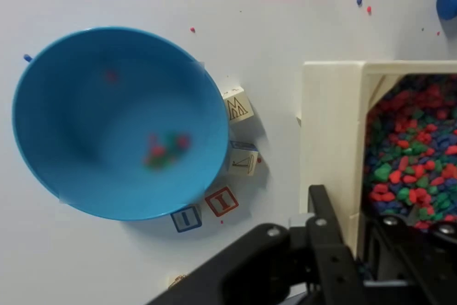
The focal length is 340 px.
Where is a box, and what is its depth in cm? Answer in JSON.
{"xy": [332, 110], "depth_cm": 15.2}
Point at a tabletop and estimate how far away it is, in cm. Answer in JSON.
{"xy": [51, 276], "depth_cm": 40.2}
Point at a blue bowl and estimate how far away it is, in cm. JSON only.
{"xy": [78, 110], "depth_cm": 33.6}
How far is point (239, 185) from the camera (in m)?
0.414
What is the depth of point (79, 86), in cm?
32.6
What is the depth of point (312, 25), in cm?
36.6
